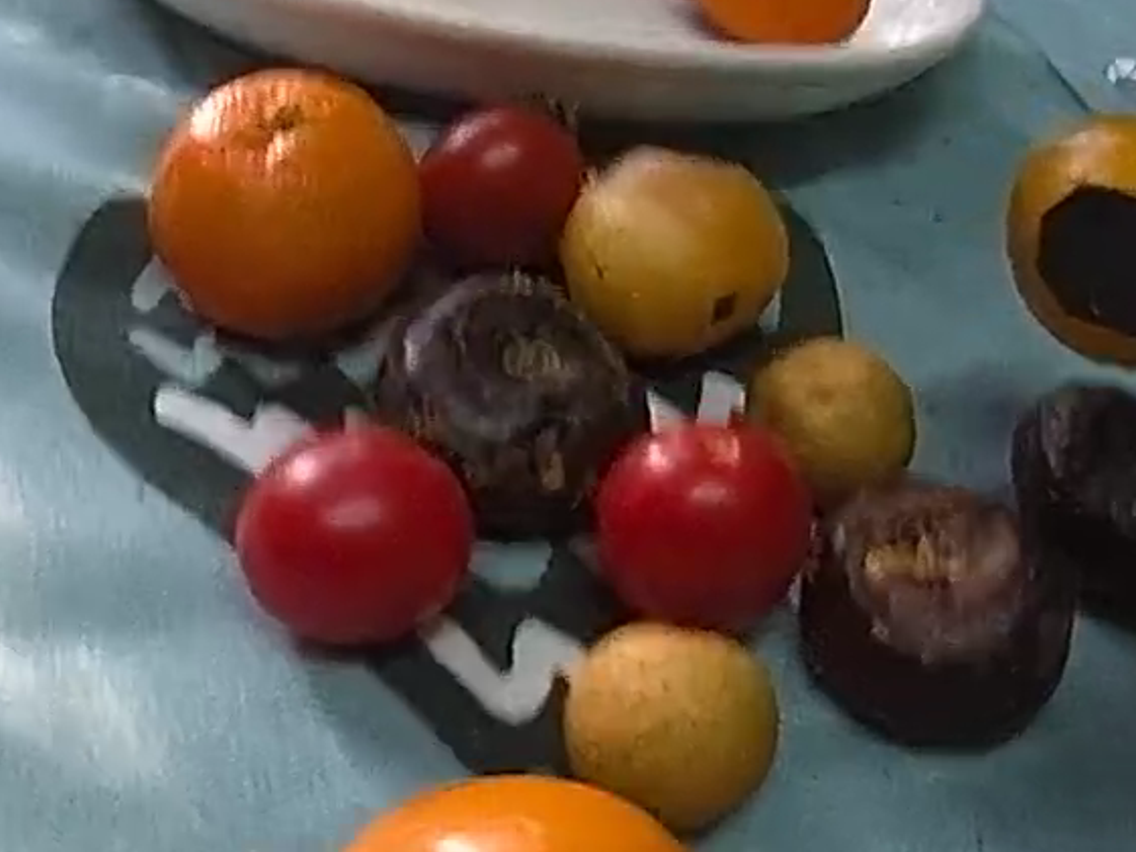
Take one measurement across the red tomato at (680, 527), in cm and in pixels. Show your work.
Actual size ≈ 3.0 cm
Endpoints: (596, 527), (813, 527)
Size in pixels = 813 - 596 = 217 px
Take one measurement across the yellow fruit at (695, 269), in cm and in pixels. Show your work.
Actual size ≈ 3.7 cm
Endpoints: (599, 174), (751, 325)
Size in pixels = sqrt((751 - 599)^2 + (325 - 174)^2) = 214 px
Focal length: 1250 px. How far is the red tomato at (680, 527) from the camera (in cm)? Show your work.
Depth = focal length * actual size / size in pixels = 1250 * 3.0 / 217 = 17.3 cm
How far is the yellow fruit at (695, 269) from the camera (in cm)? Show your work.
Depth = focal length * actual size / size in pixels = 1250 * 3.7 / 214 = 21.6 cm
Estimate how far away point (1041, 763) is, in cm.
17.5
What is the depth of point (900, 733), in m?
0.174
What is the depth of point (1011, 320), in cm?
24.1
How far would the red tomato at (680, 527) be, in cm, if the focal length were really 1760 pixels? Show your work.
Depth = focal length * actual size / size in pixels = 1760 * 3.0 / 217 = 24.3 cm
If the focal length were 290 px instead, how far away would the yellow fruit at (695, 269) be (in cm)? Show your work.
Depth = focal length * actual size / size in pixels = 290 * 3.7 / 214 = 5.0 cm
